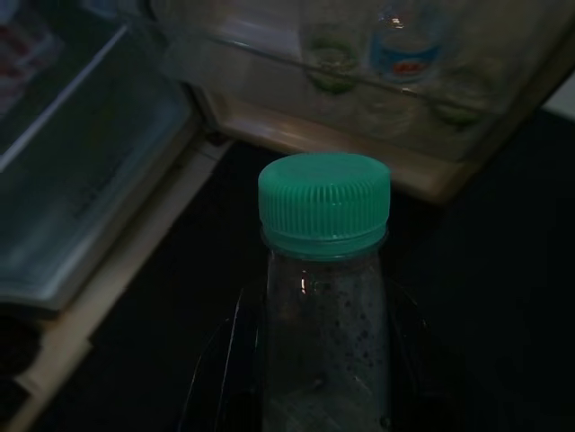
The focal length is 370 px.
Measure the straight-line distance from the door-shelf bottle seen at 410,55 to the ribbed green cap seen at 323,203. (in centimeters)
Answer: They're about 29.8 centimetres apart.
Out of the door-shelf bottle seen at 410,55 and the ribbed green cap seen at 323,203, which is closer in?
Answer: The ribbed green cap is nearer.
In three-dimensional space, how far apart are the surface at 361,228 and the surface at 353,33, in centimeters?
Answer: Close to 30.3 centimetres.
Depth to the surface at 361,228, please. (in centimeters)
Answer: 7.2 centimetres.
